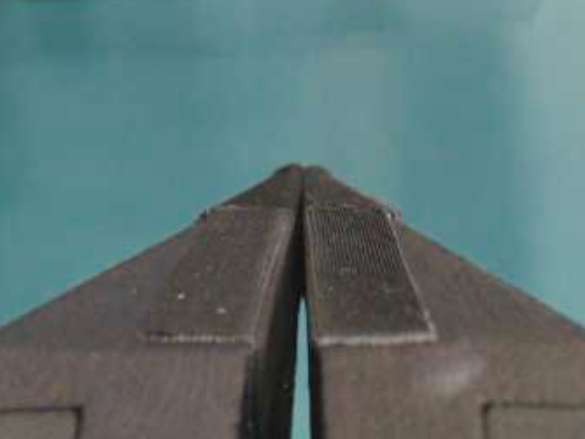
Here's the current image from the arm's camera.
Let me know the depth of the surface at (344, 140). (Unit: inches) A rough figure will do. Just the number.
11

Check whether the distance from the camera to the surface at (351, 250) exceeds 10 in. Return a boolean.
false

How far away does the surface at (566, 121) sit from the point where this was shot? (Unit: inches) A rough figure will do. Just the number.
11

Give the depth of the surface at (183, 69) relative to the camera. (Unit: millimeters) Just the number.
298

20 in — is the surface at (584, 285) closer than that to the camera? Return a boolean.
true

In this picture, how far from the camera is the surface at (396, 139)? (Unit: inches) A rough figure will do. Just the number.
11

